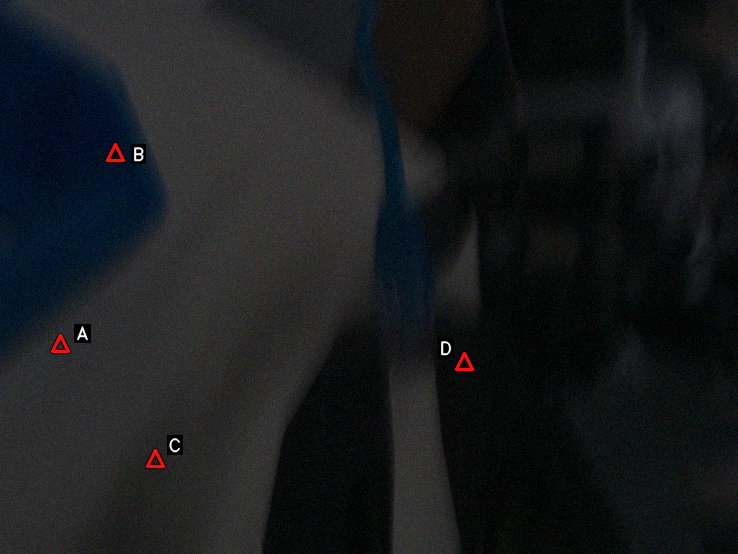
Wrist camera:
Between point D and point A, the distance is 19 centimetres.
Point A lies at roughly 19 centimetres from the camera.
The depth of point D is 7 centimetres.
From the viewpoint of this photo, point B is 22 centimetres away.
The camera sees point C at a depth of 18 centimetres.
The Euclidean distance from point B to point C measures 14 centimetres.
